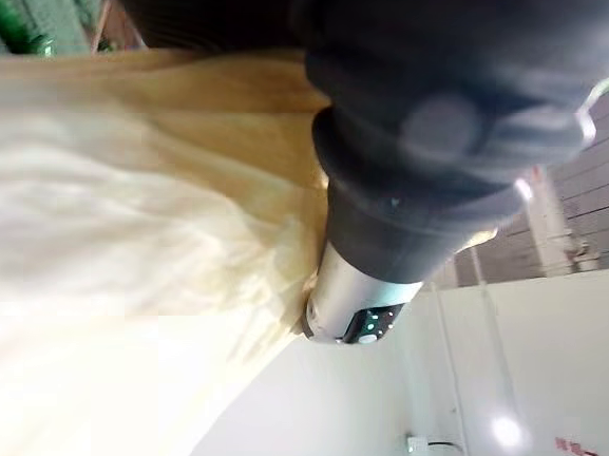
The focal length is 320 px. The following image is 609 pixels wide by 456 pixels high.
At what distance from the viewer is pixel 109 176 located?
11.2 centimetres

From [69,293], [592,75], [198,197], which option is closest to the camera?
[592,75]

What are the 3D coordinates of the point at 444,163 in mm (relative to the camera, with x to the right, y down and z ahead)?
(47, -22, 108)

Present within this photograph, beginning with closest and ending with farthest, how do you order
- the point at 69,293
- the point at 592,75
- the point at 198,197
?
the point at 592,75 < the point at 69,293 < the point at 198,197

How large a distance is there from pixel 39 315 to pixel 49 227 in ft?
0.090

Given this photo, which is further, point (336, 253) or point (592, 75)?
point (336, 253)

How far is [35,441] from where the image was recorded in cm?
7.9

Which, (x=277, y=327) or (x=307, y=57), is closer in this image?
(x=307, y=57)

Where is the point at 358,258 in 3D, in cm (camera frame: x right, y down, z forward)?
(2.3, 1.3, 13.8)

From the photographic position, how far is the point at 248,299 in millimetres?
139

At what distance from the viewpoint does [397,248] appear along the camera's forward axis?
12.8 centimetres

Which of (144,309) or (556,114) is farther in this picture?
(144,309)

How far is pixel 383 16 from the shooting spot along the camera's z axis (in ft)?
0.240

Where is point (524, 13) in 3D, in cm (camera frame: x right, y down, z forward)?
(5.5, -5.4, 8.3)

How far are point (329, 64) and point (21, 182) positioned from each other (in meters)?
0.103

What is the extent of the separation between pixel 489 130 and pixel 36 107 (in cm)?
14.4

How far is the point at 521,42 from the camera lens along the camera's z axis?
82 millimetres

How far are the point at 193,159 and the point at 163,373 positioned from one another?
0.082 meters

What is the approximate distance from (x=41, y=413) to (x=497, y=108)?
154 millimetres

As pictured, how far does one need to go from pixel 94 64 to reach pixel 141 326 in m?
0.089

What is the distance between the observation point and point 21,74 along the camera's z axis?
3.84 inches

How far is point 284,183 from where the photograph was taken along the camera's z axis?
0.472 feet

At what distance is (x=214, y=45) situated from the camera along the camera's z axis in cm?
15.5
